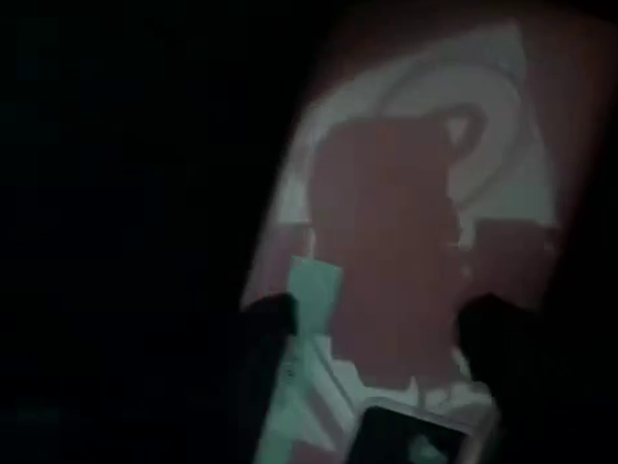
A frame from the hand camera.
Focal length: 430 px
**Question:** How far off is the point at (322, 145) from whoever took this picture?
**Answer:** 10.7 cm

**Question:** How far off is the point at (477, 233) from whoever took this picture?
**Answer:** 10.3 cm

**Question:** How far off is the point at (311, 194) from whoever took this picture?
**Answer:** 10.9 cm

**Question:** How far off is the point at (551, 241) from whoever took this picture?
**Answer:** 10.2 cm

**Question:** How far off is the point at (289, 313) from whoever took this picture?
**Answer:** 11.3 cm

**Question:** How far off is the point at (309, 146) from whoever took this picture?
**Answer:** 10.8 cm

